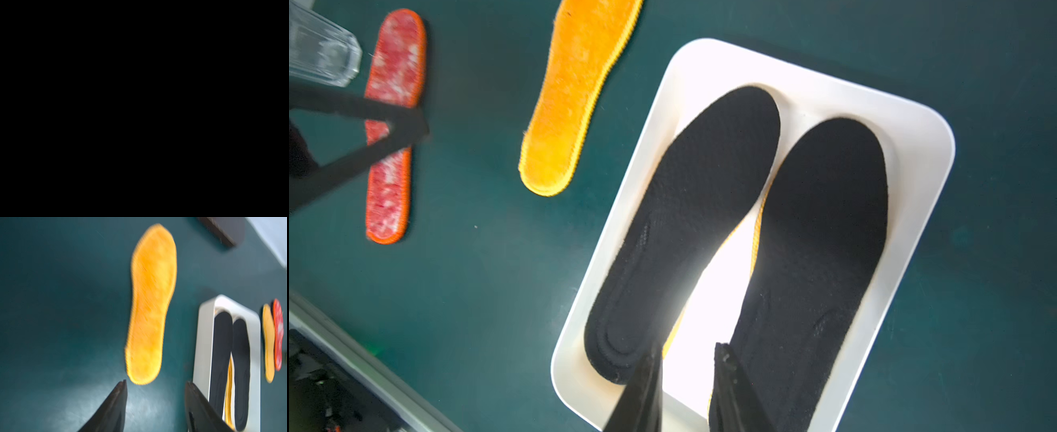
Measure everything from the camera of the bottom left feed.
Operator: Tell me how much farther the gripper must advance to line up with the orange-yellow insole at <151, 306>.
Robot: About 0.110 m.
